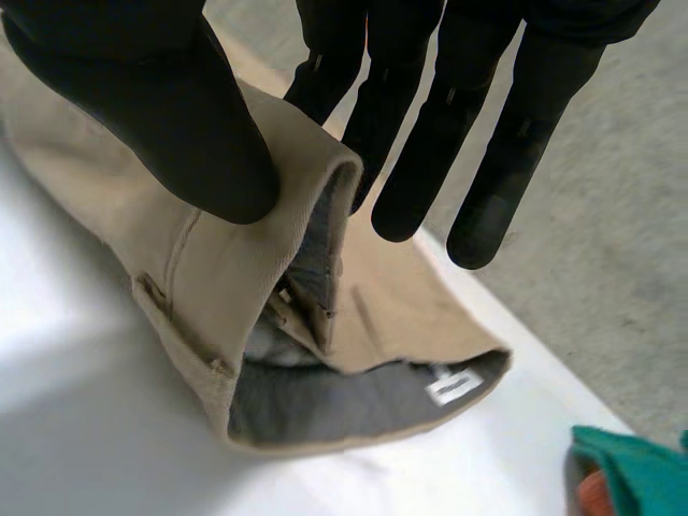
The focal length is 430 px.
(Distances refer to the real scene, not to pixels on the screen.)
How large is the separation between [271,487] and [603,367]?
60.3 centimetres

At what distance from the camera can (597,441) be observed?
37.5 centimetres

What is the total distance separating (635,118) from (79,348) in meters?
0.664

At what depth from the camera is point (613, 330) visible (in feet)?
1.965

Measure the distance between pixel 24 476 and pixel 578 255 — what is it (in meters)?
0.651

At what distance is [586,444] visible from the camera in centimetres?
36.8

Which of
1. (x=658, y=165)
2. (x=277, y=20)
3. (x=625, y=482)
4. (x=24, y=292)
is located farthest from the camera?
(x=277, y=20)

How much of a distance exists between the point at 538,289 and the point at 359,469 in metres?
0.516

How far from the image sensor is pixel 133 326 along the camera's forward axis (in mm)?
190

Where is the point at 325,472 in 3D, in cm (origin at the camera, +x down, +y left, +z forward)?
(10.1, 0.7, 19.6)

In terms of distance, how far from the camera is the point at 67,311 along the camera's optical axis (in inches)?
7.03

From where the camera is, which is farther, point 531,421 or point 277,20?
point 277,20

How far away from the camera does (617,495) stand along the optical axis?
27.2 cm

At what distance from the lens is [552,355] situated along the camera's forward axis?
0.625 meters

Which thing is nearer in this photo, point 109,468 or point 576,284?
point 109,468

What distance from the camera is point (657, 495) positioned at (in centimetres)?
25.8

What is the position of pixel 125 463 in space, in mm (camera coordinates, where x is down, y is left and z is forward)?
(74, 76, 148)
